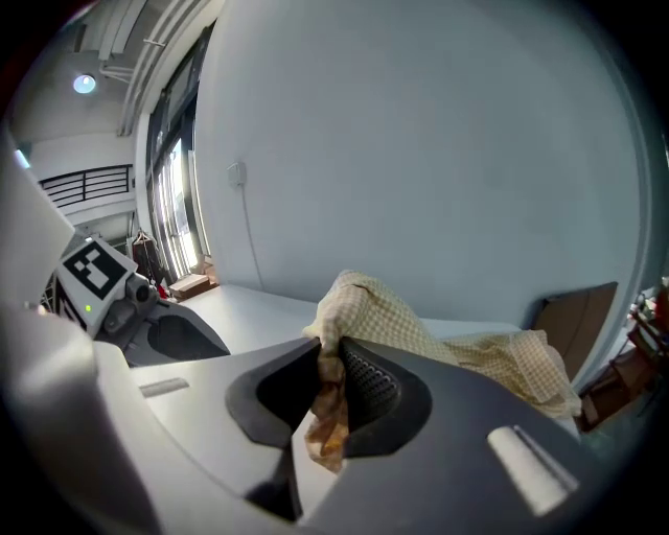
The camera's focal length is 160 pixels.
> Tell me which of the point at column 202, row 273 and the point at column 282, row 226 sits nearer to the lens. Reply in plain English.
Of the point at column 202, row 273 and the point at column 282, row 226, the camera is closer to the point at column 282, row 226.
> Tell me which of the point at column 207, row 350 and the point at column 441, row 182 sits nearer to the lens. Reply in plain English.
Of the point at column 207, row 350 and the point at column 441, row 182, the camera is closer to the point at column 207, row 350.
> Tell me which of the point at column 466, row 263 and the point at column 222, row 236 sits nearer to the lens. Reply in plain English.
Of the point at column 466, row 263 and the point at column 222, row 236, the camera is closer to the point at column 466, row 263.
> How far is the point at column 202, row 273 from the point at column 222, row 236? Roughly is fine. Reply in plain English.
From the point at column 202, row 273 to the point at column 222, row 236 it is 63 cm.
> What's the camera depth reading for the point at column 462, row 251? Roughly is fine. Reply in plain English.
From the look of it, the point at column 462, row 251 is 35 cm from the camera.
> I want to know how far the point at column 207, row 350 is from the point at column 282, row 226. Roughly is fine. Reply in plain English.
The Euclidean distance from the point at column 207, row 350 to the point at column 282, row 226 measures 46 cm.
> how far is it the point at column 462, row 251 to the point at column 466, row 263
Roughly is fine. Reply in plain English.
The point at column 466, row 263 lies at a distance from the point at column 462, row 251 of about 4 cm.
